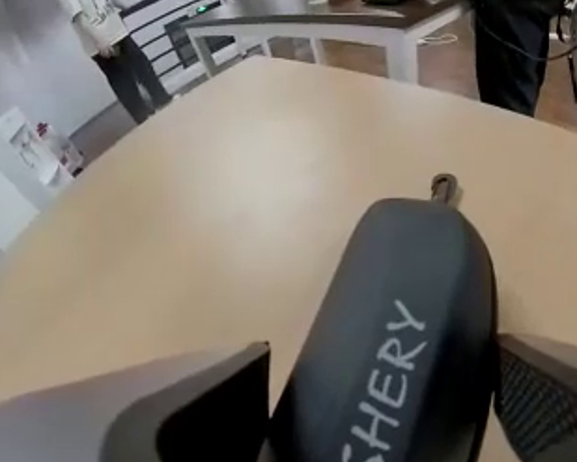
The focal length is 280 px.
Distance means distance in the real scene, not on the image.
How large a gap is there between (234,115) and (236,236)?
19.5cm

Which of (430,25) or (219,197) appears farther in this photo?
(430,25)

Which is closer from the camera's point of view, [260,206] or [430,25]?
[260,206]

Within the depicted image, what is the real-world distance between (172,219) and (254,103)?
7.30 inches

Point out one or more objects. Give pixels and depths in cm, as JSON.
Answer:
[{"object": "bench", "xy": [176, 229], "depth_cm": 26.9}]

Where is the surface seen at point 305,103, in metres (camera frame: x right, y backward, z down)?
(0.016, -0.320, -0.152)

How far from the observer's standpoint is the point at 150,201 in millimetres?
309

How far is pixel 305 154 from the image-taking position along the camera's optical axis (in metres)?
0.266

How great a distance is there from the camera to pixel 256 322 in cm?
18.9

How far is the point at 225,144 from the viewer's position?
321mm

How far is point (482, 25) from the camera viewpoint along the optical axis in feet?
1.694

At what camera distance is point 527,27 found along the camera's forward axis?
17.33 inches

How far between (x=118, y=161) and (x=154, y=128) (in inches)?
2.89

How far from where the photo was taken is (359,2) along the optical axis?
22.13 inches

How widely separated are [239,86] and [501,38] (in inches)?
27.35

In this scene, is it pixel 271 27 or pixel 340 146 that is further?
pixel 271 27

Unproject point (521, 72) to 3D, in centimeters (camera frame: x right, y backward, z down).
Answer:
(62.7, -53.4, -44.6)

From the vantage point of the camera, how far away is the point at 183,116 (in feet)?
1.324
